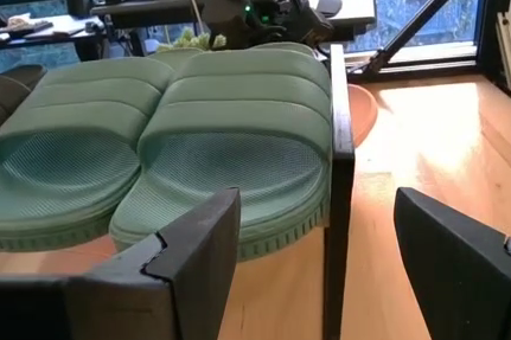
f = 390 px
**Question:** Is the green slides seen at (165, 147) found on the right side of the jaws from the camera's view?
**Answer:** Nope

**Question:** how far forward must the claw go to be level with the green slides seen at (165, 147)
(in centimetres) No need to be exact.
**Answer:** Roughly 9 cm

